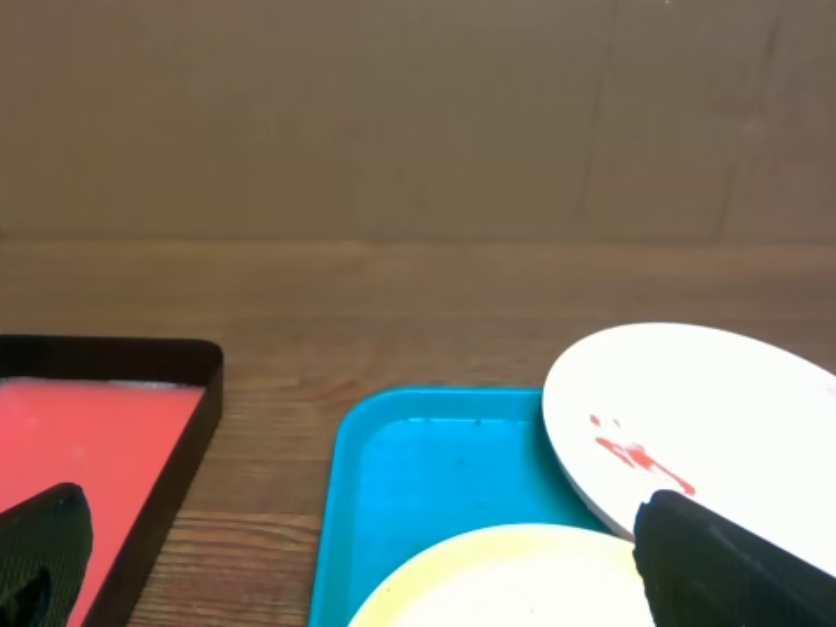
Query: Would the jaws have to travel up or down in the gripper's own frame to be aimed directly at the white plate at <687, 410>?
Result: down
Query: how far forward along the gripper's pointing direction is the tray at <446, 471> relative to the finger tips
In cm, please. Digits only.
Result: 17.7
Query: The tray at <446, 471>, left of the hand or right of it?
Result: right
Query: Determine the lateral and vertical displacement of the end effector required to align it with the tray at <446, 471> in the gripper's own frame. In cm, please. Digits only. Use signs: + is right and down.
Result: [4.6, 14.7]
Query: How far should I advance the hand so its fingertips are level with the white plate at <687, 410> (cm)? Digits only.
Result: 21.1
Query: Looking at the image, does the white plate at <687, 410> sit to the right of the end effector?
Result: Yep.
